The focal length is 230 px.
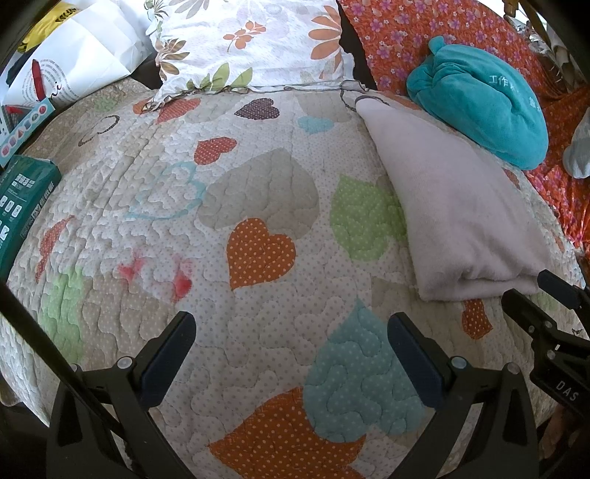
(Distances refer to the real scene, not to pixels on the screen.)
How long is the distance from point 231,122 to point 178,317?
0.296 meters

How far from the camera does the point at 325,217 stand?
0.188m

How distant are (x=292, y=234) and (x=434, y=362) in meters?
0.137

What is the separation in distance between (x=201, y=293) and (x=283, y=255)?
66 millimetres

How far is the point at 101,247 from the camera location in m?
0.163

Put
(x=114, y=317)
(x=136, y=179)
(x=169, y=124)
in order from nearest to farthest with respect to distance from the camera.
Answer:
(x=114, y=317) → (x=136, y=179) → (x=169, y=124)

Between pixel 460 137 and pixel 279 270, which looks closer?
pixel 279 270

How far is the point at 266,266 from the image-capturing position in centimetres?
16.2

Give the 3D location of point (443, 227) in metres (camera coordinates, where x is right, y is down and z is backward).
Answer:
(0.102, -0.013, -0.127)

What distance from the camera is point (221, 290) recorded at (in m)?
0.150

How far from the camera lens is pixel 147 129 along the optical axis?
0.284 meters

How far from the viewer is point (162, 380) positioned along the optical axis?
0.066 m

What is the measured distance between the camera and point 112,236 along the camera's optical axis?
17.2 centimetres

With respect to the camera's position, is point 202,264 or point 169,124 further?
point 169,124

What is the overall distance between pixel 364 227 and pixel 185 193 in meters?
0.175

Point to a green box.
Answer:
(22, 206)

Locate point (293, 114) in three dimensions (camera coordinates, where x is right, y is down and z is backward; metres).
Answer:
(0.002, -0.199, -0.300)

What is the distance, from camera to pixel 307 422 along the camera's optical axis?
10.3 centimetres
